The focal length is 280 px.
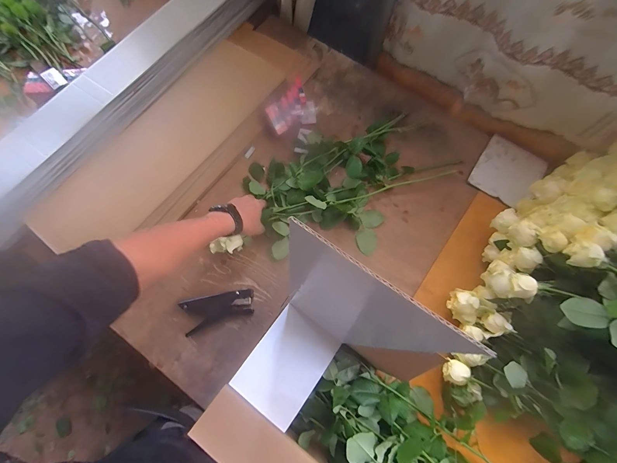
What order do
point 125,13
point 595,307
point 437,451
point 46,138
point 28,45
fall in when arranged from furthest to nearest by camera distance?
point 125,13 > point 28,45 > point 46,138 > point 437,451 > point 595,307

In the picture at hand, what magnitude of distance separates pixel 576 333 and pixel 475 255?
21.0cm

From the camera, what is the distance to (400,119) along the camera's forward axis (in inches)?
29.33

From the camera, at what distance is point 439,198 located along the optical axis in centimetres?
68.3

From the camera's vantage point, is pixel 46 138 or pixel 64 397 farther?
pixel 64 397

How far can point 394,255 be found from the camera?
0.647 metres

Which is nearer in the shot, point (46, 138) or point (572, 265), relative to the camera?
point (572, 265)

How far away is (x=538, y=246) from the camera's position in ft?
1.677

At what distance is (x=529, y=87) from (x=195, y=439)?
2.894ft

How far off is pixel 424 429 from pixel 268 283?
0.390 metres

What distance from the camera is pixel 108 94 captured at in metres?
0.659

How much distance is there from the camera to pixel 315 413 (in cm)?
48.9

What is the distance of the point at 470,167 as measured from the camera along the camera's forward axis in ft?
2.325

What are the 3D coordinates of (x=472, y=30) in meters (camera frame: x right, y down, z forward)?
(0.347, -0.427, 0.603)

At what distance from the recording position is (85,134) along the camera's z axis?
0.652 metres

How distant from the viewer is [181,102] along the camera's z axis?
726mm

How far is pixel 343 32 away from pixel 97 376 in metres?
1.609

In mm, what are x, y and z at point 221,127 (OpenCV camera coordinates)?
(-226, -270, 735)

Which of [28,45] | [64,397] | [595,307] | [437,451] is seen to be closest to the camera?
[595,307]

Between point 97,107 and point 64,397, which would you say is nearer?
point 97,107

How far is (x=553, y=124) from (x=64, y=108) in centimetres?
112.3

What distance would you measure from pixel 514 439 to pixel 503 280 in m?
0.323

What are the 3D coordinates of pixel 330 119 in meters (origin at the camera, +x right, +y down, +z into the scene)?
(0.058, -0.299, 0.755)
